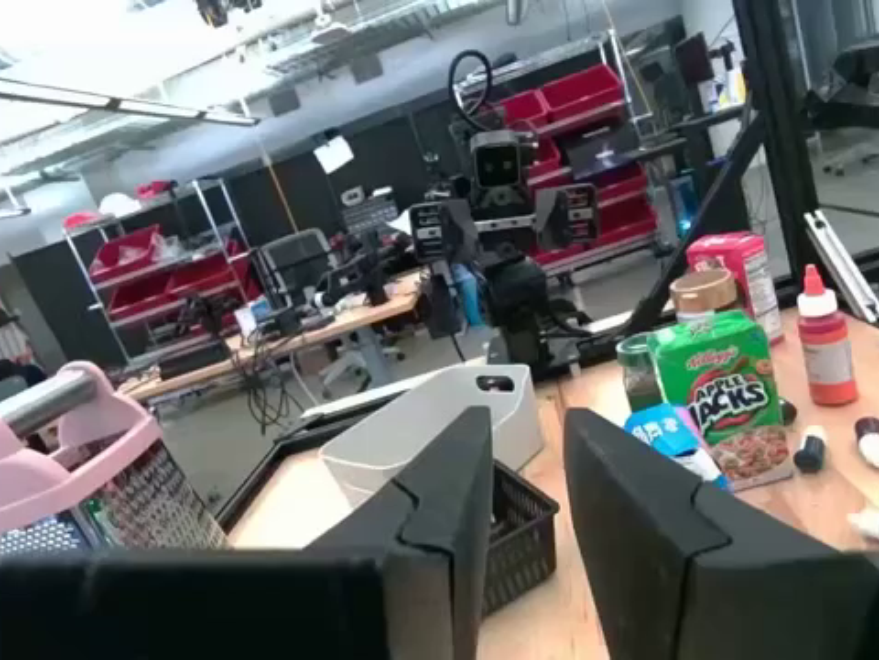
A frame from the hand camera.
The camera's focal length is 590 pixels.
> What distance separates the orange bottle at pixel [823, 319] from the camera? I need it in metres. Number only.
0.477
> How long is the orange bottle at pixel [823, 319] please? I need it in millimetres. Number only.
119
